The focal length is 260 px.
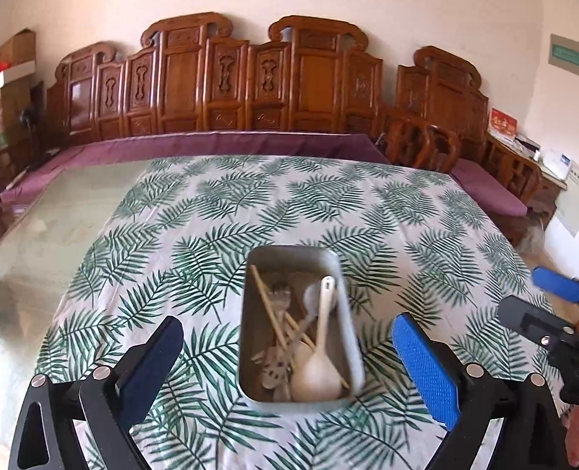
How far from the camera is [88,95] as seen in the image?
41.36 inches

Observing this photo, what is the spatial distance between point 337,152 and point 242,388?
1.029 meters

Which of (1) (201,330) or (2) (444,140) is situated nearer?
(1) (201,330)

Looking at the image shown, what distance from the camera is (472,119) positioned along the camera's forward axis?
48.59 inches

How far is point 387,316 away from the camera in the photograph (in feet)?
1.114

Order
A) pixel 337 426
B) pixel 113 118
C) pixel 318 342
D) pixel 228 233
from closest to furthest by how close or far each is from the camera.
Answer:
pixel 337 426 → pixel 318 342 → pixel 228 233 → pixel 113 118

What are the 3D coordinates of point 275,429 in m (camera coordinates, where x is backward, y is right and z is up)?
(-0.216, -0.014, -0.201)

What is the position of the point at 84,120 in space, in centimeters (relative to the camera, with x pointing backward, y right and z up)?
(-111.6, -125.6, 71.8)

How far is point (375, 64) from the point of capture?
3.675 feet

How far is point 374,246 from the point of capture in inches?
17.74

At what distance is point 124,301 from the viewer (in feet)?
1.038

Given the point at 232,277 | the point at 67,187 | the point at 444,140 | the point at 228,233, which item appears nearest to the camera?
the point at 232,277

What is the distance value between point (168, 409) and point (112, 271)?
24.9 cm

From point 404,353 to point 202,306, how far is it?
289 millimetres

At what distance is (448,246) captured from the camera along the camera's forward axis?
474mm

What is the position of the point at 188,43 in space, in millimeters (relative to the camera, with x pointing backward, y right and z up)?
(-1015, -519, 1002)

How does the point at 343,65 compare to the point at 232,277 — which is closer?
the point at 232,277

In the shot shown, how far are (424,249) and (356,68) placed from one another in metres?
1.133

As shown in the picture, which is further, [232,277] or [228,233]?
[228,233]

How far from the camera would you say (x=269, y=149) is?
3.404 feet

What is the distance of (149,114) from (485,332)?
5.261 ft

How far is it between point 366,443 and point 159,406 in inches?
9.03

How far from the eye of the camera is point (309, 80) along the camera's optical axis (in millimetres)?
1164
